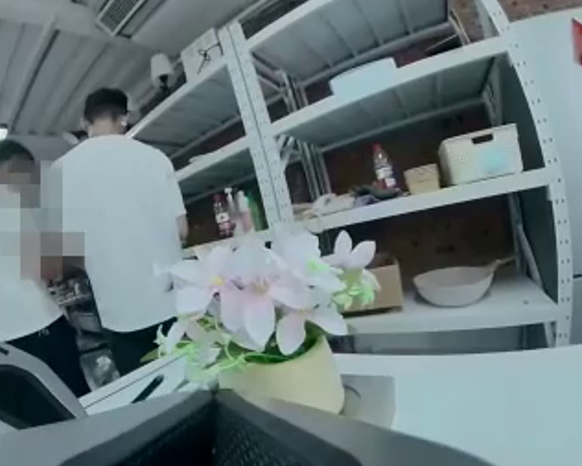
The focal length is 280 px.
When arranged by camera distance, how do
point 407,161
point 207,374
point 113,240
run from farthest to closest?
point 407,161, point 113,240, point 207,374

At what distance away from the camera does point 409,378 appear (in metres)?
0.367

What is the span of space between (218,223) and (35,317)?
90.6 centimetres

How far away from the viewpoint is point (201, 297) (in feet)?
0.551

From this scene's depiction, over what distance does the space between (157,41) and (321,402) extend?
2.295m

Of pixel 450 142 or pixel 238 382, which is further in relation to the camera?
pixel 450 142

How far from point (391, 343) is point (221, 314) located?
5.164ft

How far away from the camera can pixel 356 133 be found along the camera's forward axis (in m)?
1.535

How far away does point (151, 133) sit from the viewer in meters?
1.614

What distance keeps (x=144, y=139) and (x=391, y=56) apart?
159.3cm

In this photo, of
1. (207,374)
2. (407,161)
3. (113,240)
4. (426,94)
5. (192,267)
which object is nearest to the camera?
(207,374)

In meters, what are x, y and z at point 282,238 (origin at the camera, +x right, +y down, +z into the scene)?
(-0.007, 0.005, 0.233)

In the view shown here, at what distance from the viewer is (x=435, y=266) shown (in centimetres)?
152.7

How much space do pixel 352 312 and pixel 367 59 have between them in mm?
1363

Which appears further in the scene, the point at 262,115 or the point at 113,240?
the point at 262,115

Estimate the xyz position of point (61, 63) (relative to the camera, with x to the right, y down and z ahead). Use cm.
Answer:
(-187.8, -157.1, 170.2)

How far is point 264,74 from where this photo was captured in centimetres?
152.5

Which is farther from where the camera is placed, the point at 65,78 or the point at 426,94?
the point at 65,78

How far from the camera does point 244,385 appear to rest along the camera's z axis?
0.716 ft

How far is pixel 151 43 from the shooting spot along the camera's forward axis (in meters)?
1.636

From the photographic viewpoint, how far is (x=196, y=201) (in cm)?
213.7

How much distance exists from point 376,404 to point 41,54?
9.536 ft

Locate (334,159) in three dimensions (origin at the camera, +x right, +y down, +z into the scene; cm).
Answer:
(26.3, -43.5, 168.4)
